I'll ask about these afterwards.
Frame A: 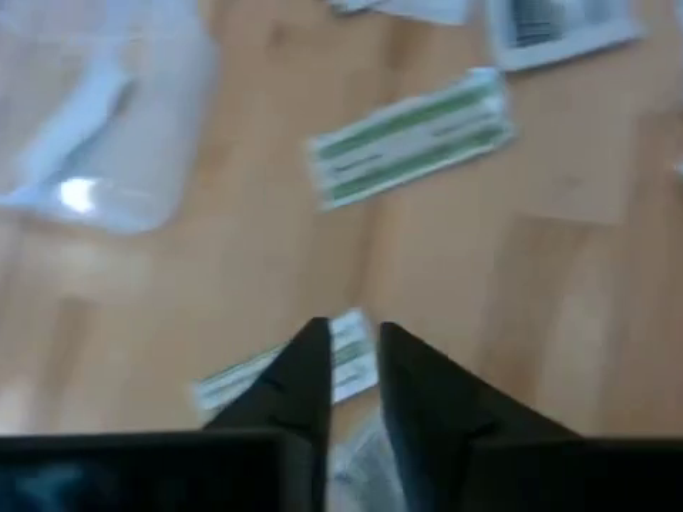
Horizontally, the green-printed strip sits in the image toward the right.
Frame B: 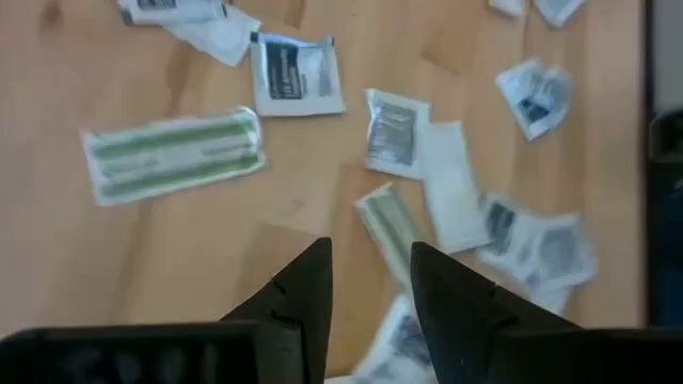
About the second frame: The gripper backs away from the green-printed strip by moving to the right.
